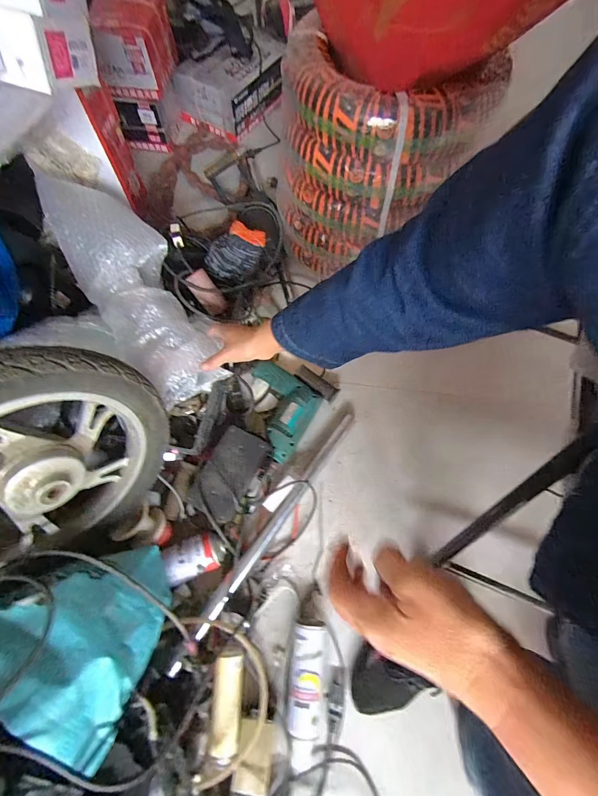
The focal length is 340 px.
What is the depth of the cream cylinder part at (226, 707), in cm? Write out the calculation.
Opposite edges: (231, 649), (222, 766)
True size ≈ 17.8 cm
Size in the image = sqrt((231 - 222)^2 + (766 - 649)^2) = 117 px
Depth = focal length * true size / size in the image = 340 * 17.8 / 117 = 51.7 cm
